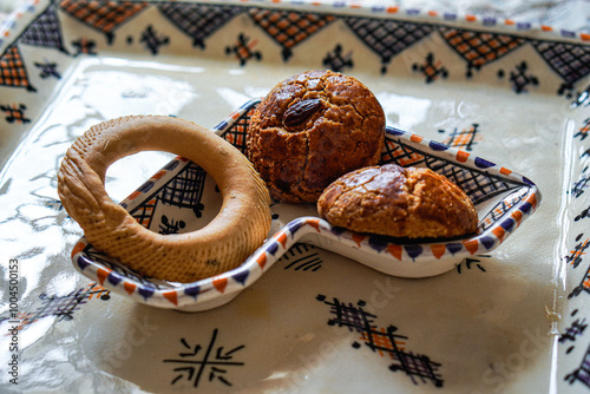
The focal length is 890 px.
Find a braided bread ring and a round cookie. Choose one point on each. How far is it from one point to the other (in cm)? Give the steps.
Braided bread ring: at (143, 241), depth: about 35.9 cm
Round cookie: at (398, 203), depth: about 35.9 cm
Offset in the image plane: about 10.4 cm
Depth offset = 35.9 - 35.9 = 0.0 cm
Straight-line distance = sqrt(offset in the image plane^2 + depth offset^2) = sqrt(10.4^2 + 0.0^2) = 10.4 cm
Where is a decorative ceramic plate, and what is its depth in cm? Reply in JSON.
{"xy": [366, 249], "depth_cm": 36.4}
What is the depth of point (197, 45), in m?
0.541
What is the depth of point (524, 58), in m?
0.503
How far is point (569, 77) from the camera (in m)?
0.494
